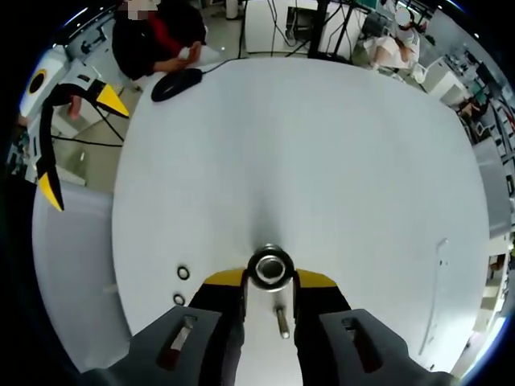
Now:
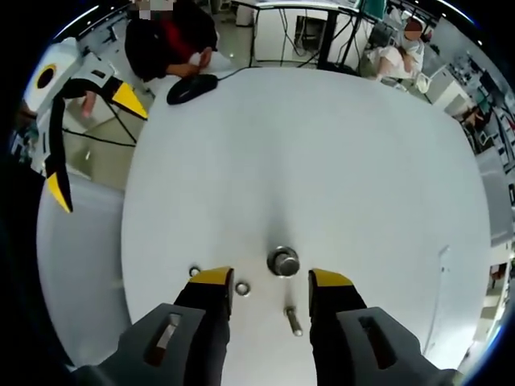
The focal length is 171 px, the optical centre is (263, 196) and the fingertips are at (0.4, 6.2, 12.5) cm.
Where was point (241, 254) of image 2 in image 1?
[229, 254]
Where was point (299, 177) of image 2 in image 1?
[289, 173]
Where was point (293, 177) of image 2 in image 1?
[282, 173]
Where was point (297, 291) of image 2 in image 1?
[286, 290]
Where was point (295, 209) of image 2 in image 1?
[285, 207]
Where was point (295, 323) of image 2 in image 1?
[284, 324]
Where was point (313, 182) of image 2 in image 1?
[303, 177]
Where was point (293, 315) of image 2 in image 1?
[282, 315]
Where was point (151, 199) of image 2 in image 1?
[139, 200]
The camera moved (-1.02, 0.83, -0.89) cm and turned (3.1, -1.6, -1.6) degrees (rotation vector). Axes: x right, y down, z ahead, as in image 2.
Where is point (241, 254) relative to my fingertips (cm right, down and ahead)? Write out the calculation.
In image 1: (229, 254)
Lens distortion: small
With the camera's turn undone = (229, 254) rotated by (-3.1, 1.6, 1.6) degrees = (232, 263)
Shift in x = 232 - 241 = -9 px, too small to triangulate
Depth ≈ 20.0 cm
Right of the camera ≈ -2.8 cm
Down from the camera ≈ 7.1 cm
From the fingertips = (right, down, depth) - fingertips = (-2.8, 7.1, 20.0) - (0.4, 6.2, 12.5) = (-3.2, 0.9, 7.5) cm
Would closing now pinch that exact spot? no
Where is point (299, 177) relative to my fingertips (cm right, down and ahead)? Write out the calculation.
In image 1: (289, 173)
Lens distortion: small
With the camera's turn undone = (289, 173) rotated by (-3.1, 1.6, 1.6) degrees = (294, 183)
Shift in y = 183 - 177 = 6 px, too small to triangulate
Depth ≈ 22.9 cm
Right of the camera ≈ 4.9 cm
Down from the camera ≈ -2.7 cm
From the fingertips = (right, down, depth) - fingertips = (4.9, -2.7, 22.9) - (0.4, 6.2, 12.5) = (4.5, -8.9, 10.4) cm
Would closing now pinch that exact spot? no
